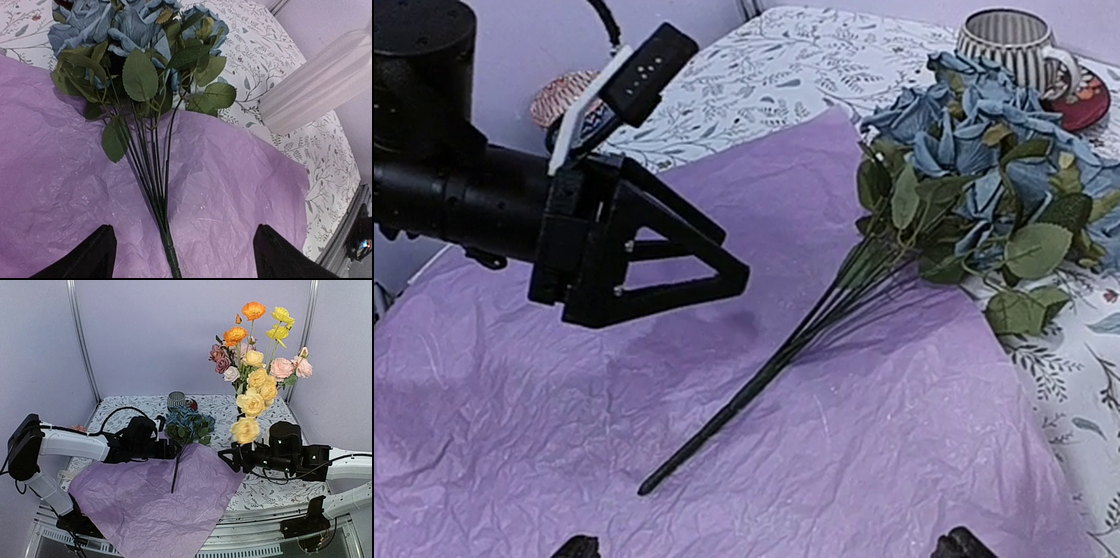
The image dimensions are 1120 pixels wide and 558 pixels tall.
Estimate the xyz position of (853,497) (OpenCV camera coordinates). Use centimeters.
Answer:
(5.9, 12.2, 28.4)

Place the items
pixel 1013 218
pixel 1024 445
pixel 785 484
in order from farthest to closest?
pixel 1013 218 > pixel 785 484 > pixel 1024 445

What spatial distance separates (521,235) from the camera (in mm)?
254

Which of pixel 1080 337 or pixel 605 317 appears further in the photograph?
pixel 1080 337

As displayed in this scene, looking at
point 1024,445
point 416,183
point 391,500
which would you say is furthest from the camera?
point 391,500

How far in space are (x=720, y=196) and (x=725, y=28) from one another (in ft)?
1.621

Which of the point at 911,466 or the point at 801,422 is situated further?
the point at 801,422

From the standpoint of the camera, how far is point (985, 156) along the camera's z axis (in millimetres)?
350

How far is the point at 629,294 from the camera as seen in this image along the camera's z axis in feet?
0.814

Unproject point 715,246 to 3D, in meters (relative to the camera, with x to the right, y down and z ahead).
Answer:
(-0.015, -0.015, 0.256)

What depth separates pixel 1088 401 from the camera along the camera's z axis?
28.4 cm

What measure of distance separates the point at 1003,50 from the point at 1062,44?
0.192m

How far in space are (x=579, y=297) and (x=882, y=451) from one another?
0.606ft

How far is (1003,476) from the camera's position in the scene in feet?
0.853

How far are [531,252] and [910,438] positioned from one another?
0.743 ft

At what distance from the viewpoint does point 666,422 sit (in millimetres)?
362

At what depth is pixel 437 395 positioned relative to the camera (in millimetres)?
421

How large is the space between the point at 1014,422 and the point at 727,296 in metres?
0.172

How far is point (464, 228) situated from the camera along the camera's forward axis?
0.817 feet

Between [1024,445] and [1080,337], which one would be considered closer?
[1024,445]

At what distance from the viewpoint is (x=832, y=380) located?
334 mm

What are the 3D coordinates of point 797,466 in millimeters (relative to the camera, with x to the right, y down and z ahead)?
(29, 110, 309)

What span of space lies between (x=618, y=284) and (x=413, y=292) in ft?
1.215
